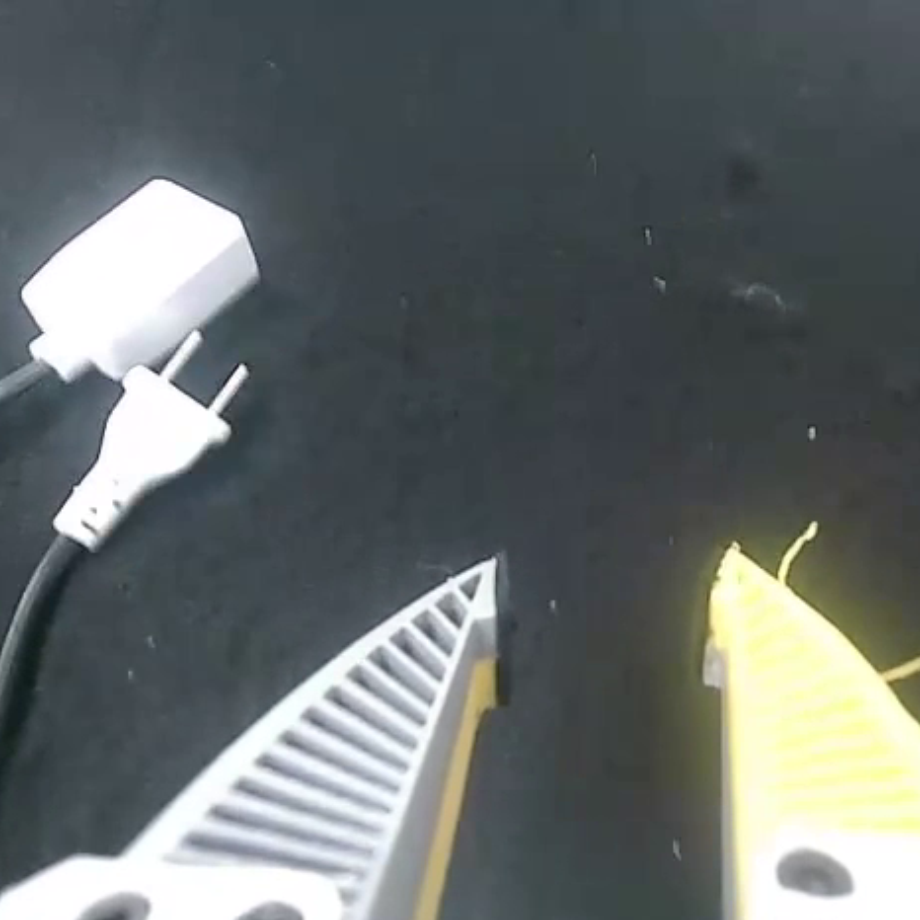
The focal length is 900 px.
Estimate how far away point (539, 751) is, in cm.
17.8
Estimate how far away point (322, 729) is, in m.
0.096
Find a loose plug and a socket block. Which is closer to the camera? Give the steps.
Loose plug: pixel (147, 445), depth ≈ 19.7 cm
Socket block: pixel (143, 273), depth ≈ 21.9 cm
Depths: 19.7 < 21.9
Answer: loose plug
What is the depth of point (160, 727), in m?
0.174
